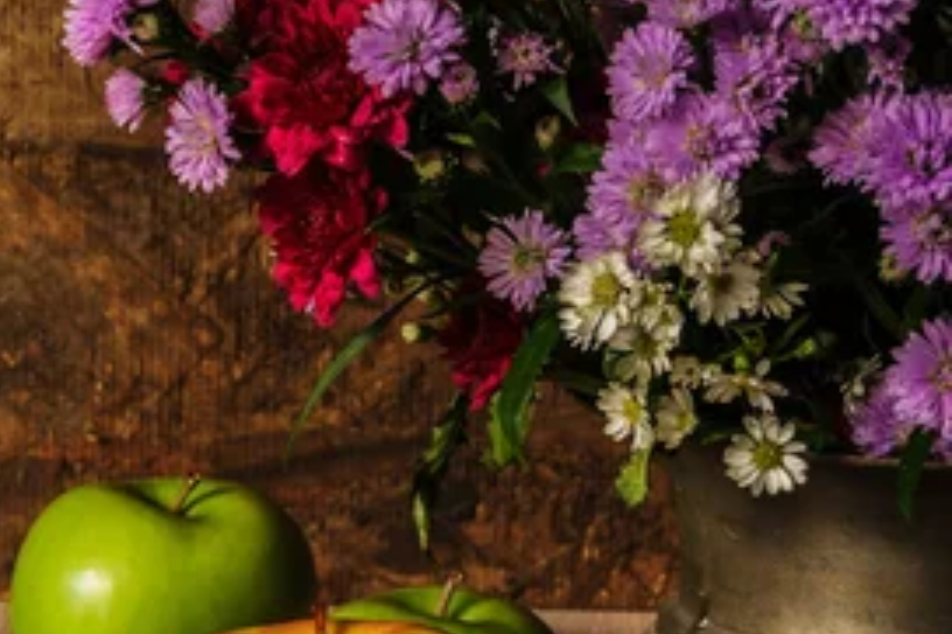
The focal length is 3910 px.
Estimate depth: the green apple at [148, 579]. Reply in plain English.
The green apple at [148, 579] is at a depth of 100.5 cm.

